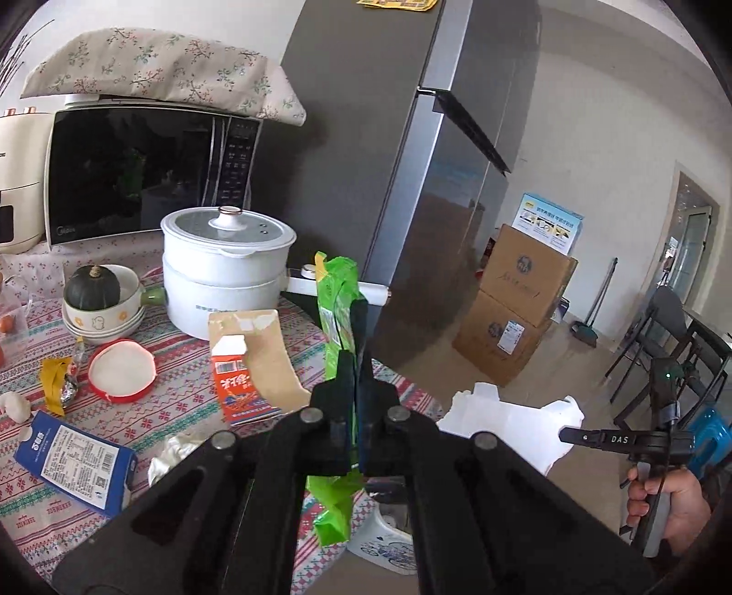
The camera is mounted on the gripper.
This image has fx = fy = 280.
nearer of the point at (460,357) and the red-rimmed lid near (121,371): the red-rimmed lid near (121,371)
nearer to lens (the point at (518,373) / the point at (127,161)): the point at (127,161)
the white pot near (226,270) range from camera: 14 inches
